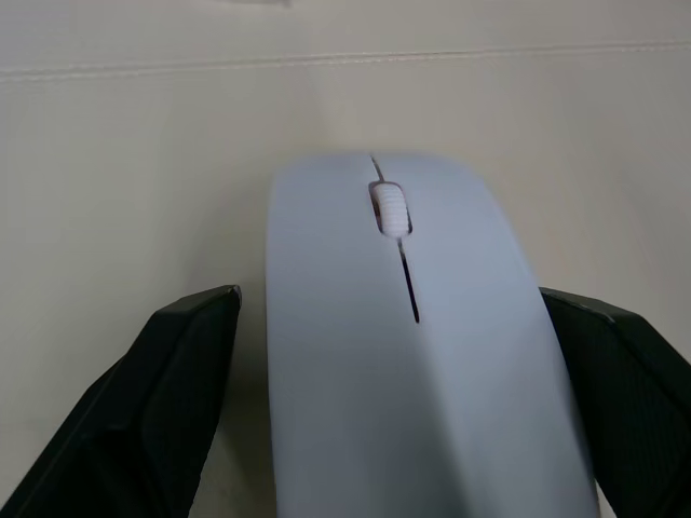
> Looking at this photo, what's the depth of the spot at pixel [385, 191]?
About 3.8 inches from the camera.
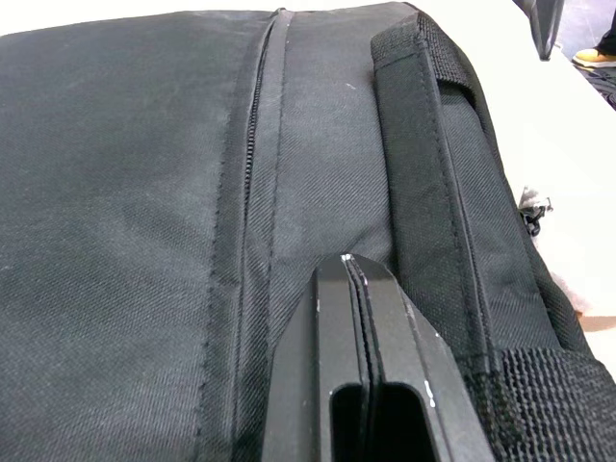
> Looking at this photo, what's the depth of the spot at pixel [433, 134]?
About 4.7 inches from the camera.
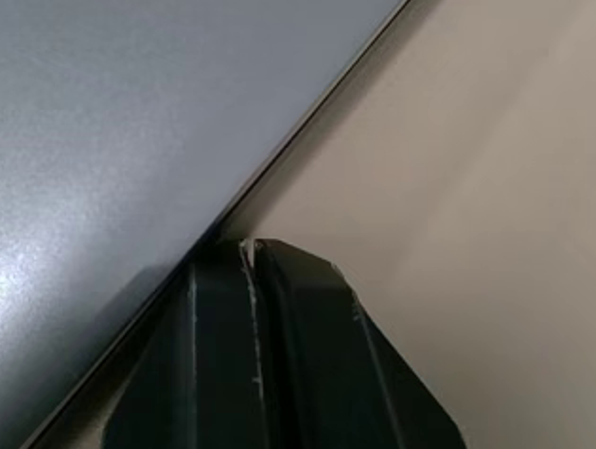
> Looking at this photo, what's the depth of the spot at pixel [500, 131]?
About 4.7 inches from the camera.
